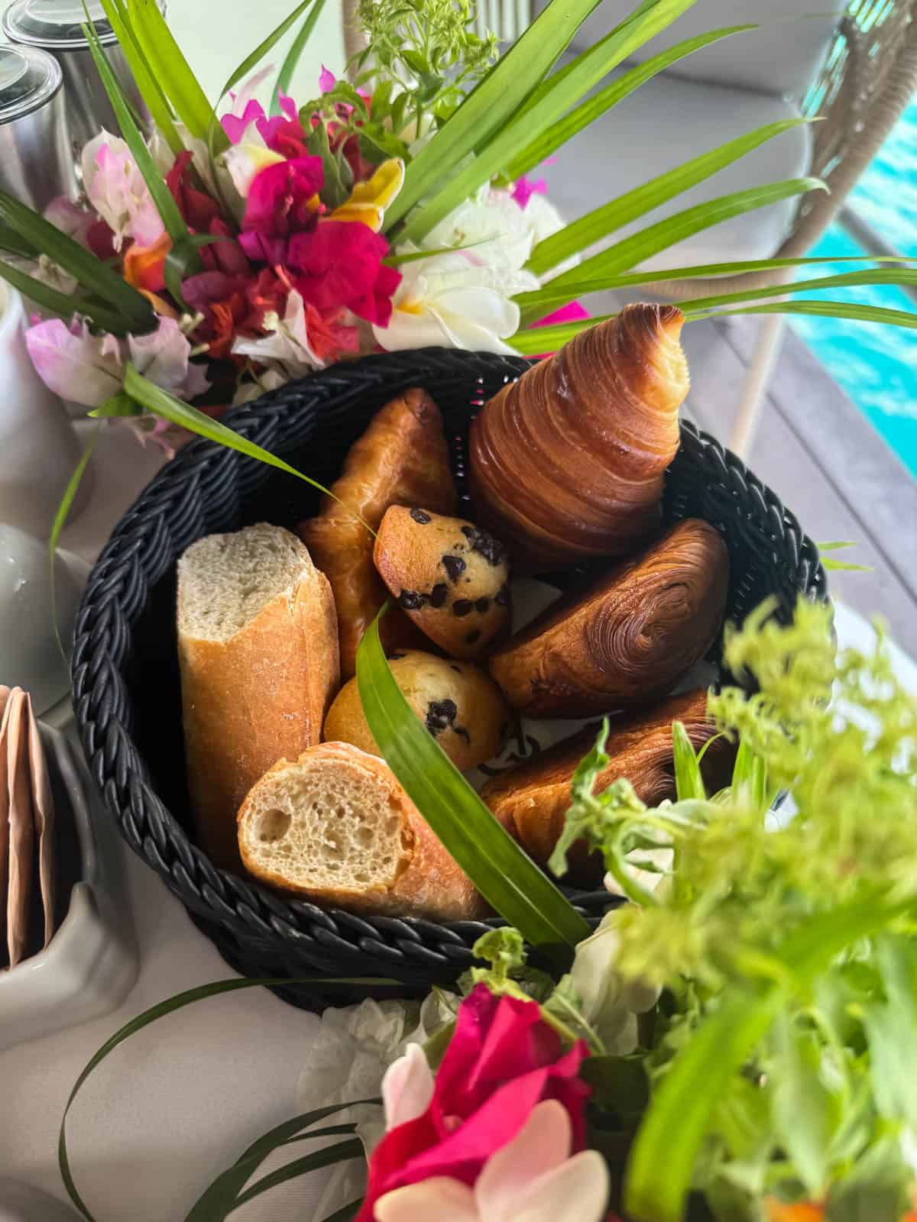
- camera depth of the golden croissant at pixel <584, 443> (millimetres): 454
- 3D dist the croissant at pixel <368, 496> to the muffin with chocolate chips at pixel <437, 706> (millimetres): 80
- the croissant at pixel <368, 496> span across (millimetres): 46
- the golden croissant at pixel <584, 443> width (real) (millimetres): 64
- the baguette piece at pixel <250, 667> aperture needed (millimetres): 51
